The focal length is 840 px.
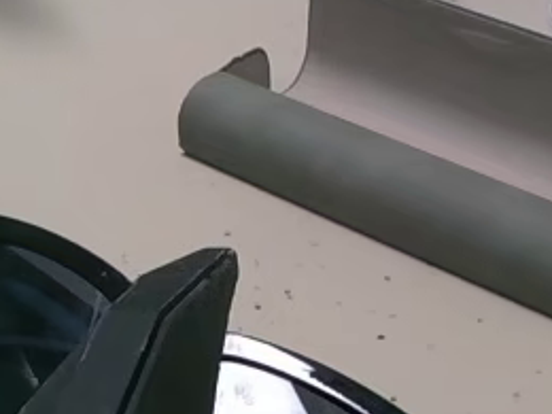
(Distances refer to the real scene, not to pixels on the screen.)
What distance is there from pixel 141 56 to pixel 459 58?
0.134 meters

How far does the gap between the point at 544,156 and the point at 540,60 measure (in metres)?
0.038

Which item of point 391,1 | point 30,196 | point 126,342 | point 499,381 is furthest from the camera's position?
point 391,1

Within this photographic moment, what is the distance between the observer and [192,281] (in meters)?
0.110

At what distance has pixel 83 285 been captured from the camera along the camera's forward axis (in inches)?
8.17

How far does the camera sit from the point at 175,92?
33.7cm

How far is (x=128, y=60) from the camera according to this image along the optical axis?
0.355m

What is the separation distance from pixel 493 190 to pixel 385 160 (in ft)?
0.116

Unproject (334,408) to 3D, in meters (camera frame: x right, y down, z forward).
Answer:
(0.013, 0.043, 0.179)

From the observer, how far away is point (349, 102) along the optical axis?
0.346m

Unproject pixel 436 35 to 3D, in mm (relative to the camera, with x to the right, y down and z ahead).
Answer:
(61, -66, 315)

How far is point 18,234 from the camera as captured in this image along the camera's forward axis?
0.724 ft

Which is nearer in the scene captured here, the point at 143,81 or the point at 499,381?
the point at 499,381

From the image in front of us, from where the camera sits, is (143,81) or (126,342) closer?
(126,342)

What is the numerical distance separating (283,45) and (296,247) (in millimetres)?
153

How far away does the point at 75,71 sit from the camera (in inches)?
13.37

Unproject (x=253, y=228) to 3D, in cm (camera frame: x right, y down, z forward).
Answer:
(-0.6, 0.6, 26.7)

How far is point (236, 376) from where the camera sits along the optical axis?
187mm

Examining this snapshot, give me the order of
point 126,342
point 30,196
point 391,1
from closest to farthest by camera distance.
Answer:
point 126,342 → point 30,196 → point 391,1

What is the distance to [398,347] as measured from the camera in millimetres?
230

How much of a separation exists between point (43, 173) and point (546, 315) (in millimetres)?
165

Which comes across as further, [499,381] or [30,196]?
[30,196]

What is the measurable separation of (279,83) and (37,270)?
0.556 feet
